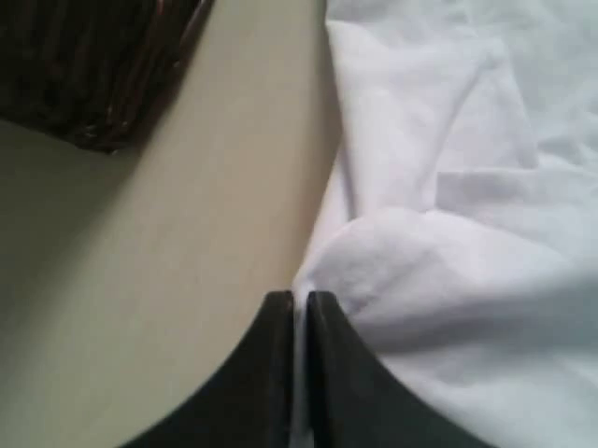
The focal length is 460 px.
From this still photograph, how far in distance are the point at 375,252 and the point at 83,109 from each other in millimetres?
152

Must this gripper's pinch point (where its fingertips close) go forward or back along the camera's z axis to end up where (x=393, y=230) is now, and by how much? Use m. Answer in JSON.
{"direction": "forward", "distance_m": 0.041}

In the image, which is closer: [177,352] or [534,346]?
[534,346]

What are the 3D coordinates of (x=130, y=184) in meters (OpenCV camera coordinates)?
(-0.090, -0.010, 0.249)

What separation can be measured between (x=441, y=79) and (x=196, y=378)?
0.168 m

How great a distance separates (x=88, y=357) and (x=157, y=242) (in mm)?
64

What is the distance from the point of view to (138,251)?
0.235 metres

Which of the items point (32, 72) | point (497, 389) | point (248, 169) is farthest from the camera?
point (248, 169)

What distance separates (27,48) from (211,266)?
11.8 centimetres

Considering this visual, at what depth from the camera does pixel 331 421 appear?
66mm

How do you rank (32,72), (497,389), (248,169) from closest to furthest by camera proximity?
(497,389)
(32,72)
(248,169)

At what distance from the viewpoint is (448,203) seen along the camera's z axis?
17.6 cm

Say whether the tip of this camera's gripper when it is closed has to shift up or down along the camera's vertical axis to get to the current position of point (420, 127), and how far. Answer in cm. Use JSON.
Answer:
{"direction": "up", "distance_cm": 6.2}

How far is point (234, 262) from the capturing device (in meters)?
0.218

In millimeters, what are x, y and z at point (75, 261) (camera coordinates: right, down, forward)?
(-117, 31, 245)

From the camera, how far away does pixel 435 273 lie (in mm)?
153

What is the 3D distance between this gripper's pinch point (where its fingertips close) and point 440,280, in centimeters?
5.7

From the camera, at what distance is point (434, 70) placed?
0.194 metres

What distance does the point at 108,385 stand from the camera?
219mm

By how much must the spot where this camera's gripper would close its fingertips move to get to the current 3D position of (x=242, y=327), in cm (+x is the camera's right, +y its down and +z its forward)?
(-2.6, 2.4, 8.8)

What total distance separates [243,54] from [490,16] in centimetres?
12.4

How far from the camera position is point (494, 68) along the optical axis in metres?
0.195

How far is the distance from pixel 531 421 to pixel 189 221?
16.5 cm

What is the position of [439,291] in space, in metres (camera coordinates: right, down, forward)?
(0.047, 0.029, 0.152)

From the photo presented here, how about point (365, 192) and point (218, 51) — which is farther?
point (218, 51)

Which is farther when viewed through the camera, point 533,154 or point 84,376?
point 84,376

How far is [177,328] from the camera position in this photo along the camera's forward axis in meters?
0.217
